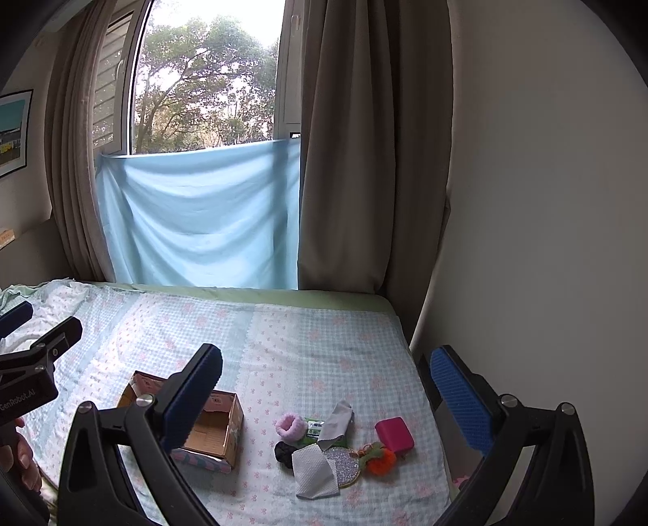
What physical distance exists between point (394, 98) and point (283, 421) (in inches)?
41.73

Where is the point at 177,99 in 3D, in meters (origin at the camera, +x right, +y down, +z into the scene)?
(-0.729, -0.879, 0.829)

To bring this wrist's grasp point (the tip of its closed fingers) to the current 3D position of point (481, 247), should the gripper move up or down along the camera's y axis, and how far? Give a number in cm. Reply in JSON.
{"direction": "up", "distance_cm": 12.4}

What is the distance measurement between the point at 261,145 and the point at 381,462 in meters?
1.196

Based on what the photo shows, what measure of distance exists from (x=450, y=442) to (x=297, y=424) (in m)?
0.568

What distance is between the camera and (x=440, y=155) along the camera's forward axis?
0.750m

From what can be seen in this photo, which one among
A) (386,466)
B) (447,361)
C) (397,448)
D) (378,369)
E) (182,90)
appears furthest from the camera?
(182,90)

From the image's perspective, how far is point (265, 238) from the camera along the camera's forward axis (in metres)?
1.182

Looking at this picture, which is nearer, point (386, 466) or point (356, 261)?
point (386, 466)

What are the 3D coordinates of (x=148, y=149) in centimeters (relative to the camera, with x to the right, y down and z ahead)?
(-92.4, -67.1, 92.6)

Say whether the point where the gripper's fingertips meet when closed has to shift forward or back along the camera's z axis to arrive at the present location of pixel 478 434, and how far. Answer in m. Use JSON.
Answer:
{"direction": "back", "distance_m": 0.066}

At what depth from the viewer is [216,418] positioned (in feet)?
1.716

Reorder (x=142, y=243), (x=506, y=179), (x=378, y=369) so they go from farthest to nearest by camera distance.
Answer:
1. (x=142, y=243)
2. (x=378, y=369)
3. (x=506, y=179)

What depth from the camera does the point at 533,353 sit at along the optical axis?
397 millimetres

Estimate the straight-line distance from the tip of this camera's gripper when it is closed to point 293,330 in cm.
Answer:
73.5

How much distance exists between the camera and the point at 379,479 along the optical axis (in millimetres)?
407

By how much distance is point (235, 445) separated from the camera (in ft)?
1.482

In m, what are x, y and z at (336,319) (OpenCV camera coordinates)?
(0.041, 0.155, 0.898)

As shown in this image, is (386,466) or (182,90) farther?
(182,90)

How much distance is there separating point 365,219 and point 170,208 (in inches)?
38.13

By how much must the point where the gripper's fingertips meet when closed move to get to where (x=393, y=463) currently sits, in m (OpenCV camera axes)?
(0.147, 0.368, 0.283)

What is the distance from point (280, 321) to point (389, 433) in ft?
1.776

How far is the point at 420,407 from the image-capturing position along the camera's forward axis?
22.43 inches

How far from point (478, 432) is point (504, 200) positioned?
668 mm

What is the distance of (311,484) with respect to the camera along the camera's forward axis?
0.380 meters

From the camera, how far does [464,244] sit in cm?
72.9
